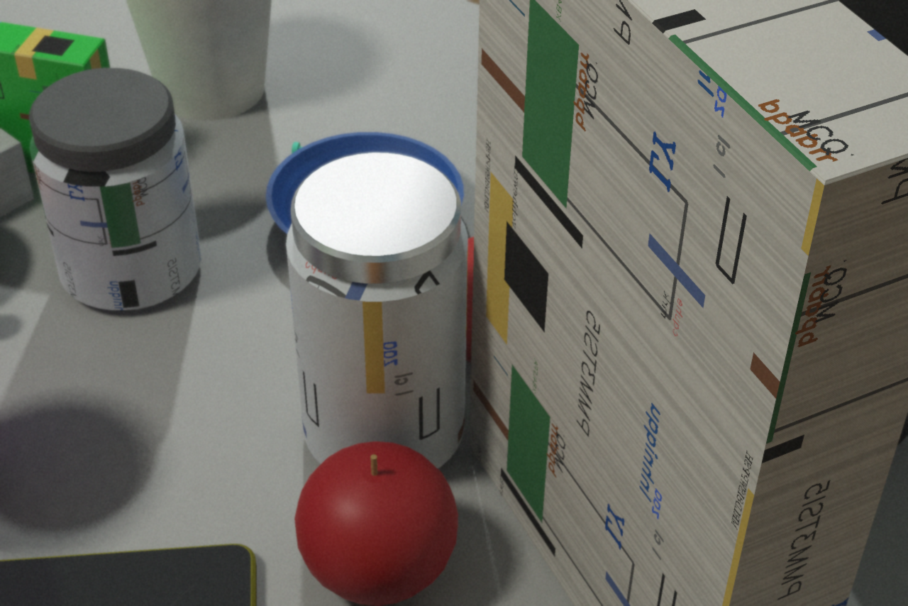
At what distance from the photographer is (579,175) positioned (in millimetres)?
499

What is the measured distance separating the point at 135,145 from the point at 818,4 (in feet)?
1.19

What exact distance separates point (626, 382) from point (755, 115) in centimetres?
14.5

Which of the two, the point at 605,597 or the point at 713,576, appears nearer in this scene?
the point at 713,576

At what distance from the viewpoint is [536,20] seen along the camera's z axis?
49.4 centimetres

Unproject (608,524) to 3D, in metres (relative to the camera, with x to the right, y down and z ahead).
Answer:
(0.059, 0.084, 0.568)

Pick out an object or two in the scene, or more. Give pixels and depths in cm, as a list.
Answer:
- jar [379, 306]: 59.4 cm

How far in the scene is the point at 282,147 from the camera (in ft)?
2.82

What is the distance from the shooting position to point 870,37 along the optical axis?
41.9cm

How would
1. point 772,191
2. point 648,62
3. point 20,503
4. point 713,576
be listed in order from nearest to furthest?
point 772,191 < point 648,62 < point 713,576 < point 20,503

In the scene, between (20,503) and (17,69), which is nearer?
(20,503)

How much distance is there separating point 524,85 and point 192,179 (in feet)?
1.19

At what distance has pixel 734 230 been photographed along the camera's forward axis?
1.371 ft

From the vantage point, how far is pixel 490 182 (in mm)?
573

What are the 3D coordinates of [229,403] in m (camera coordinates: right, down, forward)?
(-0.107, 0.048, 0.714)

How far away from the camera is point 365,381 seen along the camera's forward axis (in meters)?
0.62

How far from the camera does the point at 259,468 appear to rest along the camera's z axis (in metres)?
0.68
